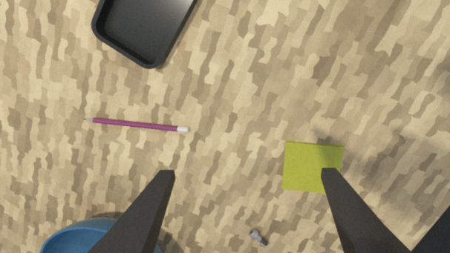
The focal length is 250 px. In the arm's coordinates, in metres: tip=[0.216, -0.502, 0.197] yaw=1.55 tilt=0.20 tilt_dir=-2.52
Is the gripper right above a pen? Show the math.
Pen: pixel (139, 125)
Where the gripper would land: (268, 72)
Error right in the picture: about -0.165 m
Error up in the picture: about -0.071 m
Picture right, in the arm's axes = (cos(yaw), sin(yaw)) = (cos(1.55), sin(1.55)) = (0.021, 1.000)
Picture up, in the arm's axes = (-sin(yaw), cos(yaw)) = (-1.000, 0.021)
Move = error right * picture right + error up * picture up = -0.165 * (0.021, 1.000) + (-0.071) * (-1.000, 0.021) = (0.068, -0.166) m
Goal = tip + move = (0.216, -0.502) + (0.068, -0.166) = (0.284, -0.668) m
Length of the move = sqrt(0.068^2 + (-0.166)^2) = 0.179 m
Lined up (within 0.02 m)? 0.179 >= 0.02, so no
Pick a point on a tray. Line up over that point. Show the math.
Tray: pixel (143, 7)
Where the gripper would land: (268, 72)
Error right in the picture: about -0.140 m
Error up in the picture: about 0.072 m
Picture right, in the arm's axes = (cos(yaw), sin(yaw)) = (cos(1.55), sin(1.55)) = (0.021, 1.000)
Picture up, in the arm's axes = (-sin(yaw), cos(yaw)) = (-1.000, 0.021)
Move = error right * picture right + error up * picture up = -0.140 * (0.021, 1.000) + 0.072 * (-1.000, 0.021) = (-0.075, -0.138) m
Goal = tip + move = (0.216, -0.502) + (-0.075, -0.138) = (0.141, -0.640) m
Length of the move = sqrt((-0.075)^2 + (-0.138)^2) = 0.157 m
Lined up already (within 0.02 m)? 0.157 >= 0.02, so no
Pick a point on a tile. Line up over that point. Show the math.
Tile: pixel (308, 165)
Where the gripper would land: (268, 72)
Error right in the picture: about 0.053 m
Error up in the picture: about -0.119 m
Picture right, in the arm's axes = (cos(yaw), sin(yaw)) = (cos(1.55), sin(1.55)) = (0.021, 1.000)
Picture up, in the arm's axes = (-sin(yaw), cos(yaw)) = (-1.000, 0.021)
Move = error right * picture right + error up * picture up = 0.053 * (0.021, 1.000) + (-0.119) * (-1.000, 0.021) = (0.120, 0.051) m
Goal = tip + move = (0.216, -0.502) + (0.120, 0.051) = (0.336, -0.451) m
Length of the move = sqrt(0.120^2 + 0.051^2) = 0.130 m
Lined up already (within 0.02 m)? 0.130 >= 0.02, so no
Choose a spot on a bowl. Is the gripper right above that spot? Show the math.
Bowl: pixel (79, 242)
Where the gripper would land: (268, 72)
Error right in the picture: about -0.286 m
Error up in the picture: about -0.276 m
Picture right, in the arm's axes = (cos(yaw), sin(yaw)) = (cos(1.55), sin(1.55)) = (0.021, 1.000)
Picture up, in the arm's axes = (-sin(yaw), cos(yaw)) = (-1.000, 0.021)
Move = error right * picture right + error up * picture up = -0.286 * (0.021, 1.000) + (-0.276) * (-1.000, 0.021) = (0.270, -0.292) m
Goal = tip + move = (0.216, -0.502) + (0.270, -0.292) = (0.486, -0.794) m
Length of the move = sqrt(0.270^2 + (-0.292)^2) = 0.398 m
Lined up (within 0.02 m)? 0.398 >= 0.02, so no
